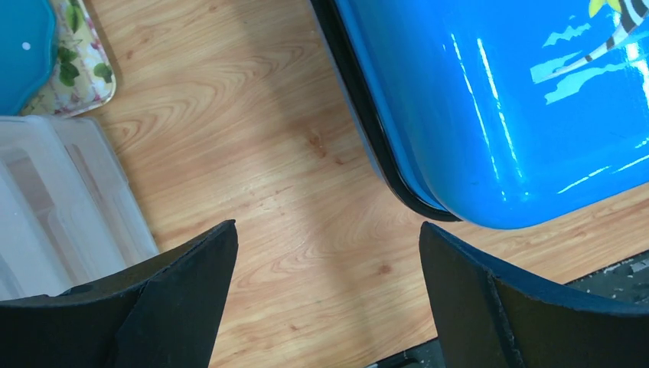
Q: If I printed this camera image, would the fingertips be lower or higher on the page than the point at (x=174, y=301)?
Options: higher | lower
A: higher
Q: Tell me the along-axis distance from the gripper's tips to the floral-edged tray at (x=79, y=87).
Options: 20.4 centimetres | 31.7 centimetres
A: 20.4 centimetres
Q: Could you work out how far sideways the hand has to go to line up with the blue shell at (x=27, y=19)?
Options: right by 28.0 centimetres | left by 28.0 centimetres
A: left by 28.0 centimetres
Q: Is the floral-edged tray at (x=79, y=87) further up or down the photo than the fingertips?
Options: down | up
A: up
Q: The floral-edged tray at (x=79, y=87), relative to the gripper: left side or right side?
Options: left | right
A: left
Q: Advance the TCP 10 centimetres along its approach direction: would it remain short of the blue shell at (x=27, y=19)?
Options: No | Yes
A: Yes
